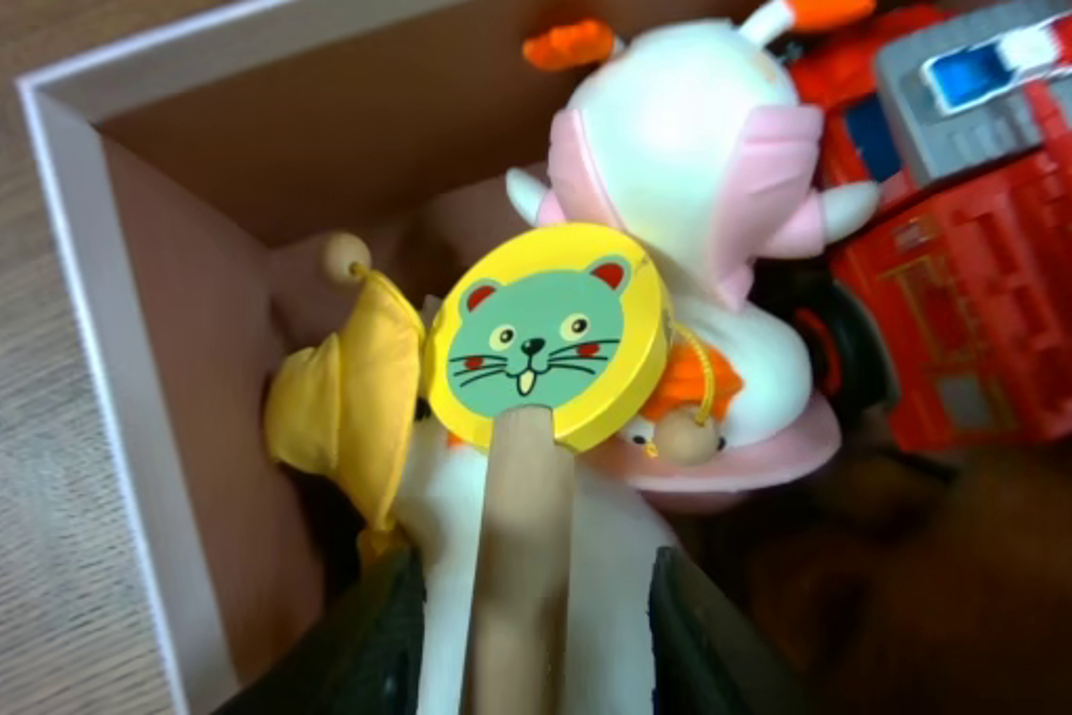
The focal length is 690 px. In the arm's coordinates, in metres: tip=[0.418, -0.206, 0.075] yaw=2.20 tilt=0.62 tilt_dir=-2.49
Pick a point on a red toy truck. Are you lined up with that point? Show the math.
Red toy truck: pixel (1009, 318)
Where the gripper would land, going straight down: (535, 566)
Gap right in the picture: about 0.080 m
Gap up in the picture: about 0.040 m
Picture right, in the arm's axes = (cos(yaw), sin(yaw)) = (cos(2.20), sin(2.20)) = (-0.589, 0.808)
Picture up, in the arm's axes = (-sin(yaw), cos(yaw)) = (-0.808, -0.589)
Move = gap right * picture right + gap up * picture up = 0.080 * (-0.589, 0.808) + 0.040 * (-0.808, -0.589) = (-0.079, 0.041) m
Goal = tip + move = (0.418, -0.206) + (-0.079, 0.041) = (0.339, -0.165) m
Length of the move = sqrt((-0.079)^2 + 0.041^2) = 0.089 m
Lined up (within 0.02 m)? 0.089 >= 0.02, so no
